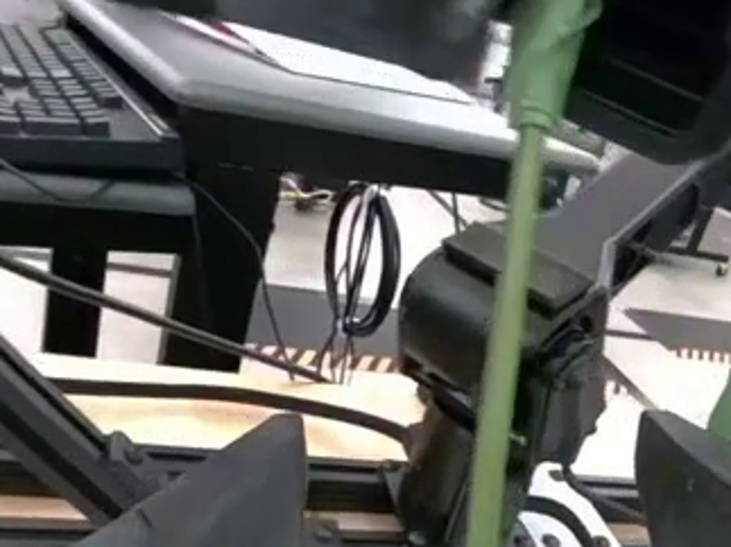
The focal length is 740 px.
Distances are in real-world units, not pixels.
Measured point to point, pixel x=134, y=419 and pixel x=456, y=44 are 31.3 cm apart.
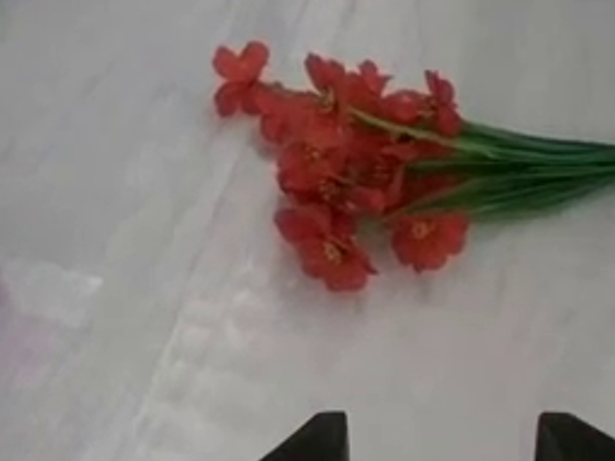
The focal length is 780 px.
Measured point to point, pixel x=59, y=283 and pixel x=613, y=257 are 22.6 cm apart.
